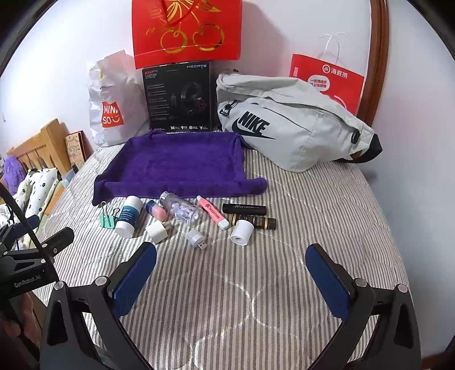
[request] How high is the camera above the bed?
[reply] Around 257 mm.
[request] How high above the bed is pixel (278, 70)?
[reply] Around 212 mm.
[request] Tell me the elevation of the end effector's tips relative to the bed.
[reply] Around 138 mm.
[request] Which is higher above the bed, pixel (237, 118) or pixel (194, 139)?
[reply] Pixel (237, 118).
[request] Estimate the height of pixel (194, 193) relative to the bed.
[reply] Around 15 mm.
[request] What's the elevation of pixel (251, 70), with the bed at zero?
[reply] Around 202 mm.
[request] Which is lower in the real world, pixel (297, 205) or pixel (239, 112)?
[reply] Pixel (297, 205).
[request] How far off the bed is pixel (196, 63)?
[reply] Around 232 mm.
